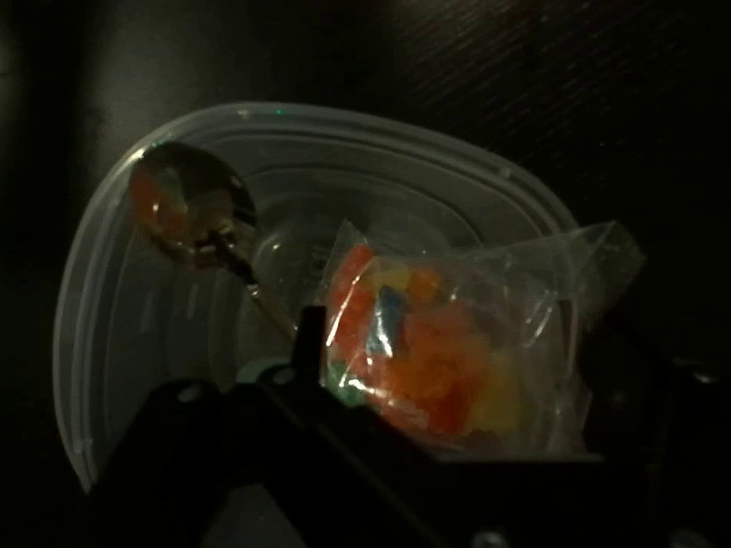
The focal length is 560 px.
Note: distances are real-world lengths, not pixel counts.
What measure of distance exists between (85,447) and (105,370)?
0.073ft

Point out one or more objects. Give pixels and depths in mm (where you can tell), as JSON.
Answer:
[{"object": "metal spoon", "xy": [191, 205], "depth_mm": 159}, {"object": "see-through bag", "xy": [444, 351]}]

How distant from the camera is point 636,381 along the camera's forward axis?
5.38 inches

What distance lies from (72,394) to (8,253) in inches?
5.35

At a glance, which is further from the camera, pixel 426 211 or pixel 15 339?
pixel 15 339

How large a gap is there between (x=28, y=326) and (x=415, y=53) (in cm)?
21.7

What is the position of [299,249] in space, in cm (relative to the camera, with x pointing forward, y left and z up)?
(24.2, 2.9, 1.1)

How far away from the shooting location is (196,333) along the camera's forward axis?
0.218 m

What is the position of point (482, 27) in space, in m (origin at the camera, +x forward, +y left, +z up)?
(0.245, -0.050, 0.107)

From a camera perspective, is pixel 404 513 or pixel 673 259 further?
pixel 673 259

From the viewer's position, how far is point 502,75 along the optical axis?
24.8 centimetres

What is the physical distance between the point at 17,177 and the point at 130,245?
0.387 ft

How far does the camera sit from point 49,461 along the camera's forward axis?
0.877ft

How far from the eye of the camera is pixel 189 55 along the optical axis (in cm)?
24.3

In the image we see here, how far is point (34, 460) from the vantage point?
26.7cm

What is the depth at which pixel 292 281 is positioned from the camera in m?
0.244

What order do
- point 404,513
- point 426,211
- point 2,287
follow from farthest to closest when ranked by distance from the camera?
point 2,287 → point 426,211 → point 404,513

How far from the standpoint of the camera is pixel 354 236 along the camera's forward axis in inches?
9.45
